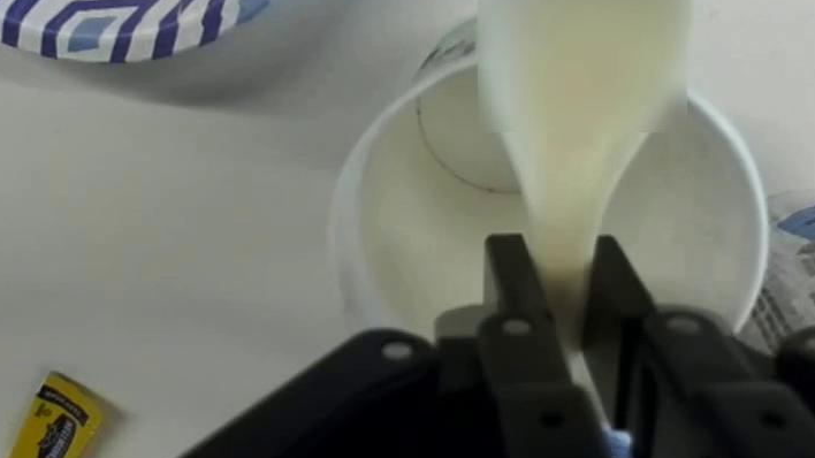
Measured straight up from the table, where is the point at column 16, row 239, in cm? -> About 0.0 centimeters.
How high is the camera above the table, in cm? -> About 26.6 centimeters.
